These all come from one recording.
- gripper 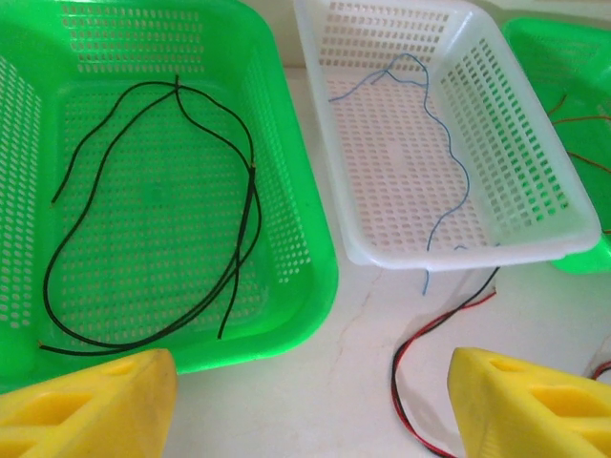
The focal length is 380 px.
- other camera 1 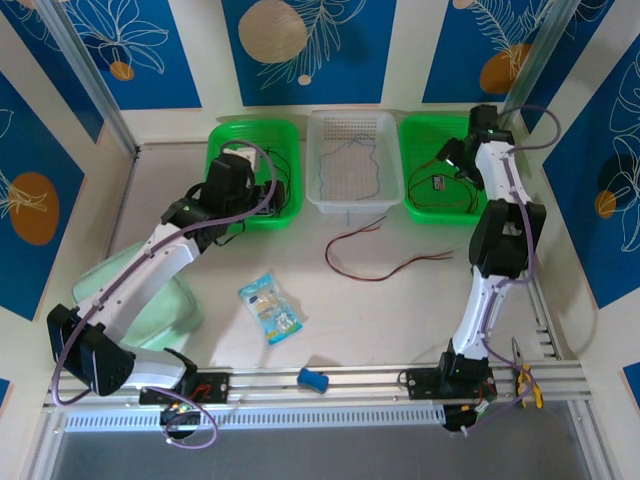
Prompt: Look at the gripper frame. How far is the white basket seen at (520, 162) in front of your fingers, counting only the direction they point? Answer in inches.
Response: Approximately 13.7 inches.

